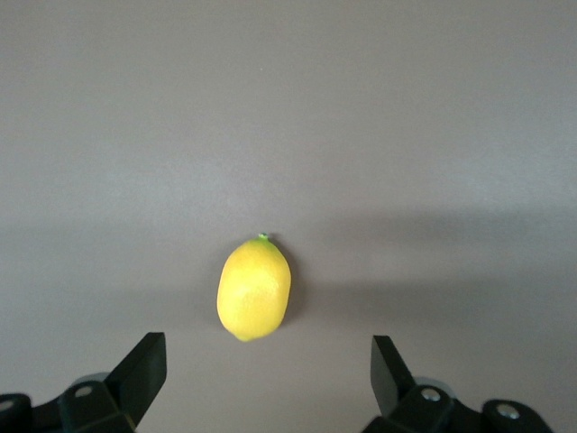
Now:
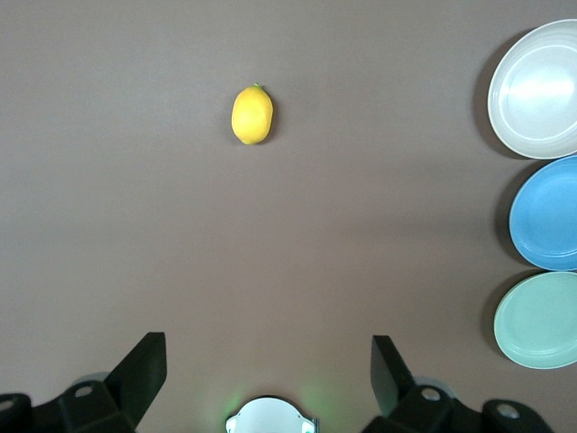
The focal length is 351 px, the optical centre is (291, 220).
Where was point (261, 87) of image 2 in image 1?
[269, 238]
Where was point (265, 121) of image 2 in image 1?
[276, 304]
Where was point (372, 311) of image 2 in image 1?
out of view
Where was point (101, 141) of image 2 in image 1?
[0, 315]
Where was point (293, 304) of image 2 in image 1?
out of view
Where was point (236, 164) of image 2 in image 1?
[224, 362]
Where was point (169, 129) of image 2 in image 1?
[114, 300]
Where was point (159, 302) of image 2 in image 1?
out of view
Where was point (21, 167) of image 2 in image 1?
out of view
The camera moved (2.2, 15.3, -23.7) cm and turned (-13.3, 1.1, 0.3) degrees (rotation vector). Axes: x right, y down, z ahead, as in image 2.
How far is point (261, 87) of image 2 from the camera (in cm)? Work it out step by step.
Match in image 1: (269, 238)
Lens distortion: small
With the camera's turn undone = (269, 238) rotated by (13.3, -1.1, -0.3) degrees = (262, 156)
Parallax in y = 156 − 87 = 69 px
Pixels from centre = 156 − 220 = -64 px
Depth = (focal length × move down − pixels from centre × move ahead) ÷ parallax = (351 × 15.3 − (-64) × (-23.7)) ÷ 69 = (5370.3 − 1516.8) ÷ 69 = 3853.5 ÷ 69 = 55.8 cm
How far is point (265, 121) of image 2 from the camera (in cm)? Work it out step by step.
Match in image 1: (276, 304)
Lens distortion: small
With the camera's turn undone = (276, 304) rotated by (13.3, -1.1, -0.3) degrees = (270, 221)
Parallax in y = 221 − 121 = 100 px
Pixels from centre = 221 − 220 = 1 px
Depth = (focal length × move down − pixels from centre × move ahead) ÷ parallax = (351 × 15.3 − 1 × (-23.7)) ÷ 100 = (5370.3 − (-23.7)) ÷ 100 = 5394 ÷ 100 = 53.9 cm
